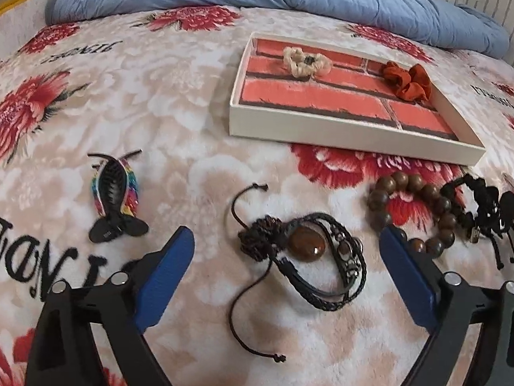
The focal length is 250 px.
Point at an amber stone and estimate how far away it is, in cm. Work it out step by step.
Location: (306, 245)
Edge pixels: (289, 236), (323, 253)
Apparent span = √((323 − 289)² + (253 − 236)²) = 38 px
Actual span ≈ 2.7 cm
Depth = focal length × actual span ÷ apparent span = 250 × 2.7 ÷ 38 = 17.8 cm
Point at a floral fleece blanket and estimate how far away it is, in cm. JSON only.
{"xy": [115, 86], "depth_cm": 27.0}
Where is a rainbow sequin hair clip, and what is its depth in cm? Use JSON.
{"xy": [115, 187], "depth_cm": 15.1}
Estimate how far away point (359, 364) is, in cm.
10.9
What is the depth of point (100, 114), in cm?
22.5
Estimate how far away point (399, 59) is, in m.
0.514
